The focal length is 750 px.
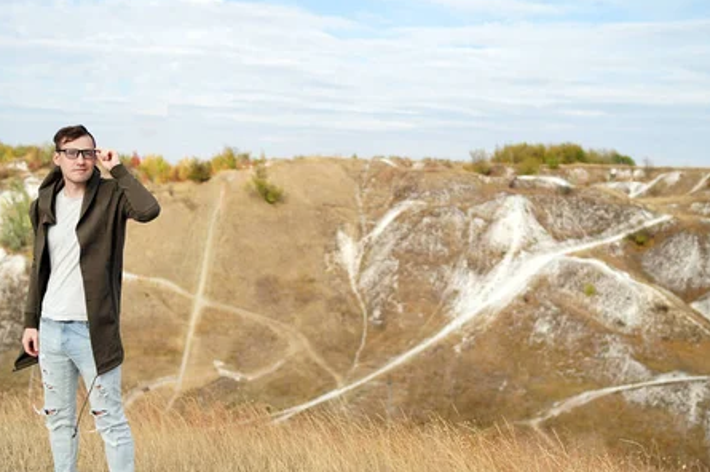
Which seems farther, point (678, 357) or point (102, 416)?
point (678, 357)

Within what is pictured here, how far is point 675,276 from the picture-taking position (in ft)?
60.4

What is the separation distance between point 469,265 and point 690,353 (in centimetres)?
536

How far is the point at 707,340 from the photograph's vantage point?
16.7 metres

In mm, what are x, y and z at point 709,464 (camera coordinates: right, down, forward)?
(6685, 4332, 14554)

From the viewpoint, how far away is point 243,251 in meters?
19.8

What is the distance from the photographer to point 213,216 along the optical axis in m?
20.6

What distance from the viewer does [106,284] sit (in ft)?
16.4

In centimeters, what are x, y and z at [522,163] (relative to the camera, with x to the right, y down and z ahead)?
(535, -232, 2451)

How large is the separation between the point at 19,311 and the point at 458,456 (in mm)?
14437

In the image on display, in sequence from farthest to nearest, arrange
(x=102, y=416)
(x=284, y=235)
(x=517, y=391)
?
(x=284, y=235), (x=517, y=391), (x=102, y=416)

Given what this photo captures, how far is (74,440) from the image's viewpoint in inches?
213

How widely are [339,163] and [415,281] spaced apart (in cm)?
609

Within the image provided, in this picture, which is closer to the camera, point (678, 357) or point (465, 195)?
point (678, 357)

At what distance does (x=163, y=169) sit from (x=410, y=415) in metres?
11.7

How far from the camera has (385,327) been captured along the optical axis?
18465 millimetres

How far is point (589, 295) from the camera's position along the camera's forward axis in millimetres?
17818

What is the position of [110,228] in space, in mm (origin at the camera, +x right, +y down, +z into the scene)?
(-1661, -49, 5055)

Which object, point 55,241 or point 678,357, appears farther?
point 678,357

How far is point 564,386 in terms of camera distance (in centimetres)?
1616

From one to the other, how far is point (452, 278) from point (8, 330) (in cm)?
1087

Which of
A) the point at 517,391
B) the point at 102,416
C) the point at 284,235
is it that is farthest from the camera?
the point at 284,235

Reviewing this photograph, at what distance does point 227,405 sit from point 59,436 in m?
11.1
